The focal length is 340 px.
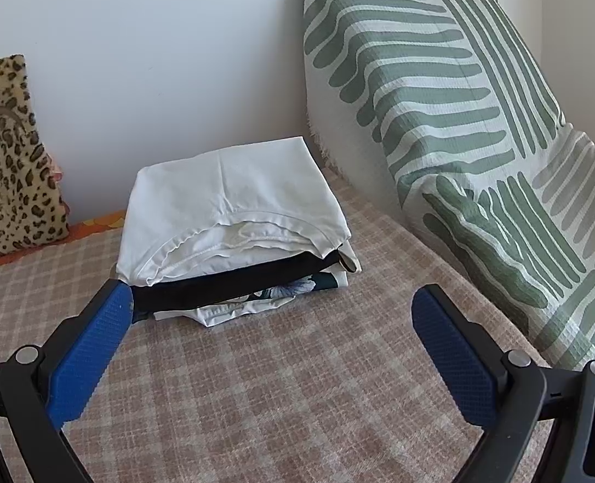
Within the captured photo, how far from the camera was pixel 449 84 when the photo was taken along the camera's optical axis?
0.521 meters

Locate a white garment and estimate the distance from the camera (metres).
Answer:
[228, 197], 0.365 metres

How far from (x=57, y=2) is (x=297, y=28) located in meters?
0.480

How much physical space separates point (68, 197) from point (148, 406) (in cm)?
50.0

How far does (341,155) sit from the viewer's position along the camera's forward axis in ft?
1.961

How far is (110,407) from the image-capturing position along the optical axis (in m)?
0.271

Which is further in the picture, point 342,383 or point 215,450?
point 342,383

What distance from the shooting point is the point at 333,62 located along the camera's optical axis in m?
0.550

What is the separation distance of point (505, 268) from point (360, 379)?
0.732ft

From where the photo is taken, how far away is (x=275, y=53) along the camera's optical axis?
1.965 feet

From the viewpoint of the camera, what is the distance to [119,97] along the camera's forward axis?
0.521m

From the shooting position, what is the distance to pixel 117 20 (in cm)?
44.0

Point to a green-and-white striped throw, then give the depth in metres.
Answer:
(486, 149), 0.543 metres

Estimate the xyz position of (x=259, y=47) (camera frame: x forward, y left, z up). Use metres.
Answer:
(0.580, 0.071, 0.377)

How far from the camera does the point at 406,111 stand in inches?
18.64

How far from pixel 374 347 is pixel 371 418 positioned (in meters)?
0.078

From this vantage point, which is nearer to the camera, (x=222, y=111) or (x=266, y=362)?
(x=266, y=362)

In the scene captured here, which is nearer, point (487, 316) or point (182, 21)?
point (487, 316)

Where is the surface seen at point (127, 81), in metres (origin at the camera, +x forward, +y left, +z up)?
(0.512, 0.311, 0.287)
